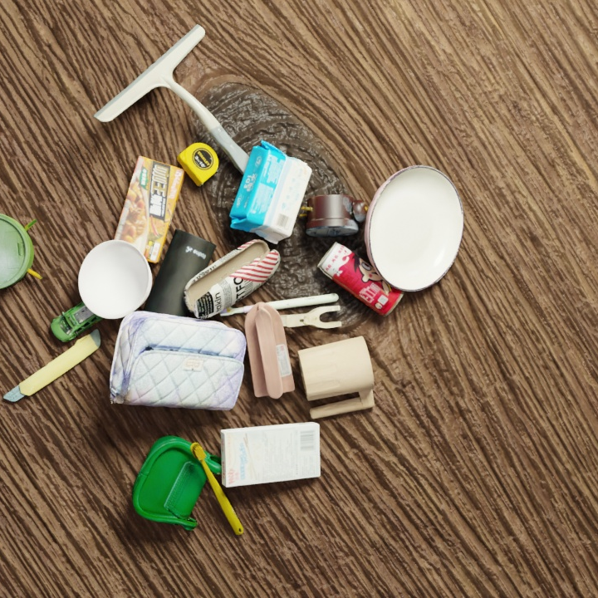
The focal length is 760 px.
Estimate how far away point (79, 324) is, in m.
1.161
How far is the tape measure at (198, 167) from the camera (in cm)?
118.4
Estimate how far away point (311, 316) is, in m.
1.180
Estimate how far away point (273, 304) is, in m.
1.192
